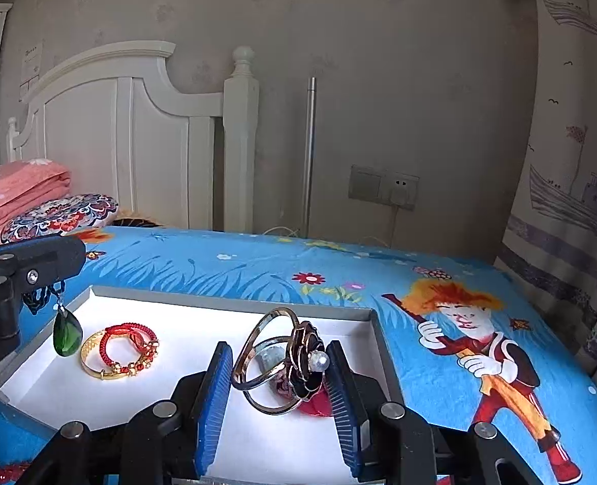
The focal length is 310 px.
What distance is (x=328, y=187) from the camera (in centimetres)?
83.6

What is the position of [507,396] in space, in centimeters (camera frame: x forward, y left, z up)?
(21.4, -19.6, -13.4)

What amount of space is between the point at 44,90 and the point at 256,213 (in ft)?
3.992

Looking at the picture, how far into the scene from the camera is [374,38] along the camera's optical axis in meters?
0.676

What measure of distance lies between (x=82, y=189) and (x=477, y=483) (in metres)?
1.383

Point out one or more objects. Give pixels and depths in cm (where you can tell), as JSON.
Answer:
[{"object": "green teardrop pendant", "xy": [66, 334], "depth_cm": 11.9}, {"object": "shallow white tray", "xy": [154, 305], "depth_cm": 28.2}, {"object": "white headboard", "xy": [134, 141], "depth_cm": 91.3}, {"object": "gold-toned bangle", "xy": [270, 365]}, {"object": "ship-patterned curtain", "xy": [590, 141]}, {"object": "bright blue cartoon-print sheet", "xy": [428, 305], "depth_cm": 36.0}]

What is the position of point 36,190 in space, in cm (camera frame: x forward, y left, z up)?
(88.1, 99.4, 23.3)

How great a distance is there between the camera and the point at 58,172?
0.977m

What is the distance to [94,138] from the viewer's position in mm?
958

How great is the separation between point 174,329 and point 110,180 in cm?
97.6

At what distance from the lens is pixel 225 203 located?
86.3 centimetres

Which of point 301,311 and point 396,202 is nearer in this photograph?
point 301,311

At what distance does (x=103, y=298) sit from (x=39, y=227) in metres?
0.543

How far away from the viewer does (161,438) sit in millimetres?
57

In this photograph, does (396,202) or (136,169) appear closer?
(396,202)

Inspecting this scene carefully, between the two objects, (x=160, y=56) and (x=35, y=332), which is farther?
(x=160, y=56)

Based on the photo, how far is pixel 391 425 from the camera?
0.210 feet

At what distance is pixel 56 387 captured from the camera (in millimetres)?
178
